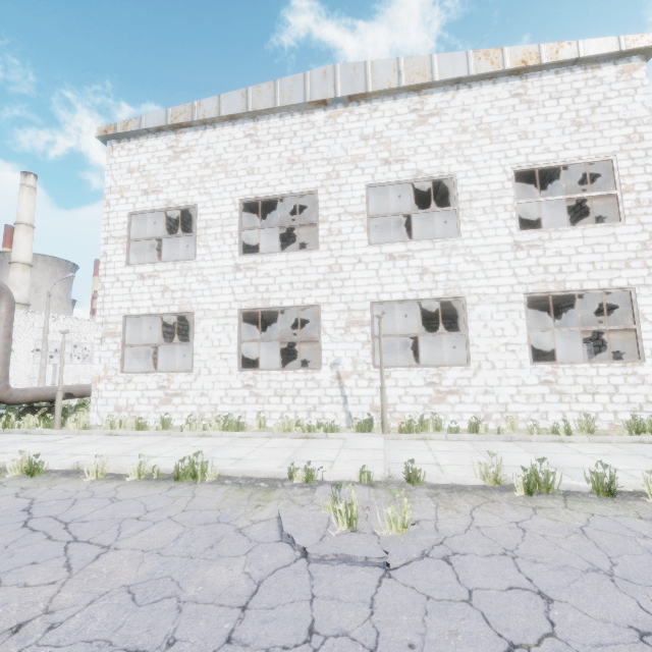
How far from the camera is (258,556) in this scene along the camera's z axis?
332 centimetres

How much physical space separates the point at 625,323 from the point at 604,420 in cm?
388

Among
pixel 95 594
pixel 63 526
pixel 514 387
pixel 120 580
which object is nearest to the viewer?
pixel 95 594

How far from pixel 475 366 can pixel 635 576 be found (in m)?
7.05

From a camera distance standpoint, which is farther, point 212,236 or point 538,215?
point 538,215

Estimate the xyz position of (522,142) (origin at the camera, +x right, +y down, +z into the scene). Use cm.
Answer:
(612, -574, 1017)

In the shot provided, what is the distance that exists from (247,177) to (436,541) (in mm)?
11903

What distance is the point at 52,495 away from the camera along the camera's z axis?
16.7 ft

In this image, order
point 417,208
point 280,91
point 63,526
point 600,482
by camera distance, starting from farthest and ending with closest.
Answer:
1. point 417,208
2. point 280,91
3. point 600,482
4. point 63,526

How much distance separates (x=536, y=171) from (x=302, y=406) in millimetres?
15730

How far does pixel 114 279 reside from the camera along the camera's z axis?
12180 millimetres

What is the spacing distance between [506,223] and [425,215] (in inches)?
412

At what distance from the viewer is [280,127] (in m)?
11.7

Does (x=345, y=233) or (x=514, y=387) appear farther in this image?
(x=345, y=233)

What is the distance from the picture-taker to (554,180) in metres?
14.5

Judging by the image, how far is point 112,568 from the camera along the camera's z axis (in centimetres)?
317

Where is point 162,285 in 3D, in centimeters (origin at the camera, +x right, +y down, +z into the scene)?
(-592, -146, 1180)

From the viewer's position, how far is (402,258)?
10.4 metres

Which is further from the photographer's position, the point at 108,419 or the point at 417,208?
the point at 417,208

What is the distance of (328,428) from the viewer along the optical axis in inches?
367

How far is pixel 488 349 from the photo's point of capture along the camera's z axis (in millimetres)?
9648

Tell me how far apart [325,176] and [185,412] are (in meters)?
9.34

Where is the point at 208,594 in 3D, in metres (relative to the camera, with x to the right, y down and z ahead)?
(-1.01, 2.29, 2.79)
